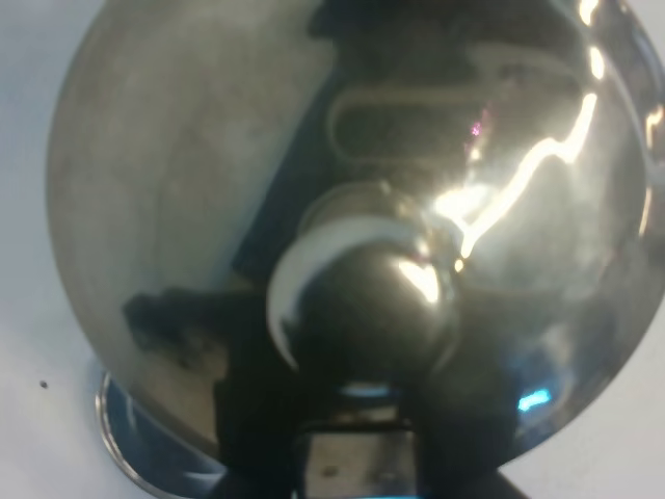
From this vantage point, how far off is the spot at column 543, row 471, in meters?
0.313 m
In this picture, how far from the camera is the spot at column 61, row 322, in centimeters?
31.9 cm
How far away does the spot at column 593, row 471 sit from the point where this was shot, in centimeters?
31.1 cm
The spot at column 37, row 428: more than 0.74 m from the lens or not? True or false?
False
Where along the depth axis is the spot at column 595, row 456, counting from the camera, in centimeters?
30.9 cm
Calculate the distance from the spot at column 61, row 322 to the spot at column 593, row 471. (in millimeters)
272 mm
